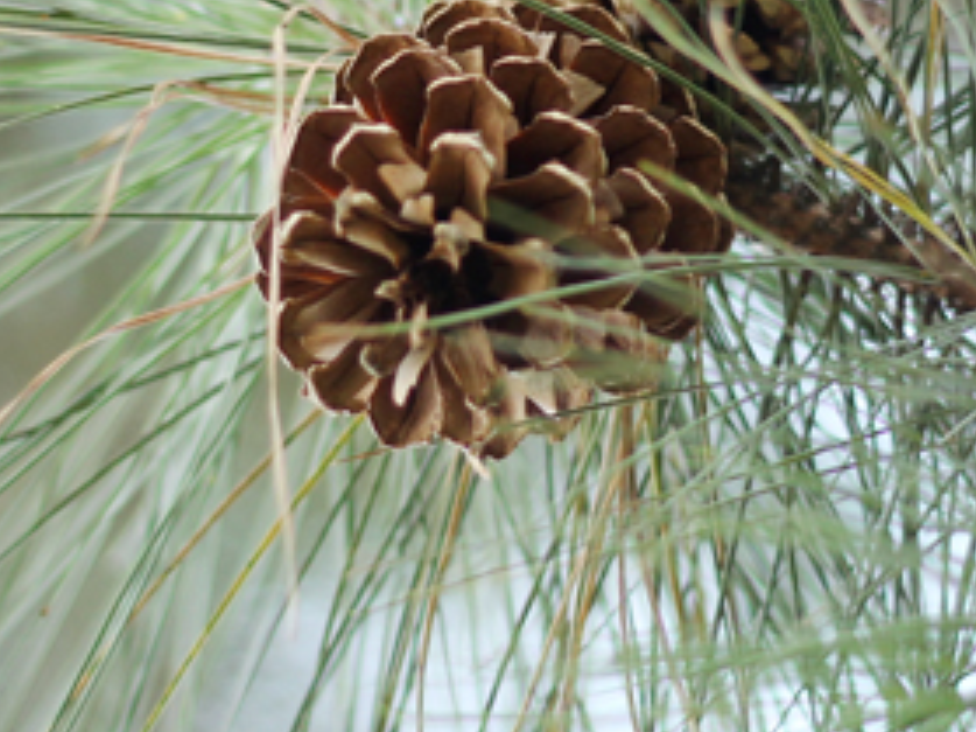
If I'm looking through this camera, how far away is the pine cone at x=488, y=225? about 27.2 centimeters
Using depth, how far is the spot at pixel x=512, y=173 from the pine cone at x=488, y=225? about 0.8 centimeters
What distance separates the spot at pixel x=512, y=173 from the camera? about 27.4 centimeters
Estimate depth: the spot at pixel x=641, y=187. about 27.9 centimeters
